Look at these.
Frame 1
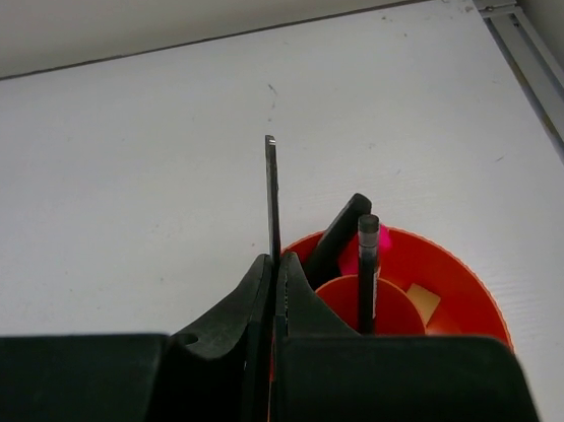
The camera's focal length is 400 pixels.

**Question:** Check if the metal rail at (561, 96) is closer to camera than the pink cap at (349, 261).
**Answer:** no

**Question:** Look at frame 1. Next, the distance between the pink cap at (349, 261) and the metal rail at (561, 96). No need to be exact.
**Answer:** around 331 millimeters

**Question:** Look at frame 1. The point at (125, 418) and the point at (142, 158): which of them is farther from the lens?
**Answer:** the point at (142, 158)

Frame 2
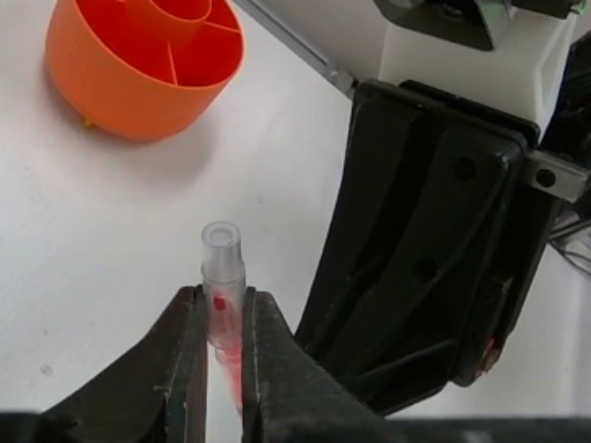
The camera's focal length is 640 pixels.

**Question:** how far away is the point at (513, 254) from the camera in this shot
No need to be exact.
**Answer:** around 220 millimeters

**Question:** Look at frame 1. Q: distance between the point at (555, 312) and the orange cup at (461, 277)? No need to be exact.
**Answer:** around 120 millimeters

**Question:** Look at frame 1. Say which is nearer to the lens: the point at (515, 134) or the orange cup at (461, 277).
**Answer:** the orange cup at (461, 277)

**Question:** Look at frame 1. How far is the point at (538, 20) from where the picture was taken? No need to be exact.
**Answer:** around 483 millimeters

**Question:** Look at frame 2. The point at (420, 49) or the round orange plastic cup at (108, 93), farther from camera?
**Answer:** the round orange plastic cup at (108, 93)

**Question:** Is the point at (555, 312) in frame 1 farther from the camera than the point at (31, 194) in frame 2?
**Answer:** no

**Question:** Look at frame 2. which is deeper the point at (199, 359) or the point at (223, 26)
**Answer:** the point at (223, 26)

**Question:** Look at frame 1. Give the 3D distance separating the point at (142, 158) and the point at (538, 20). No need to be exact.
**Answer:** around 506 millimeters

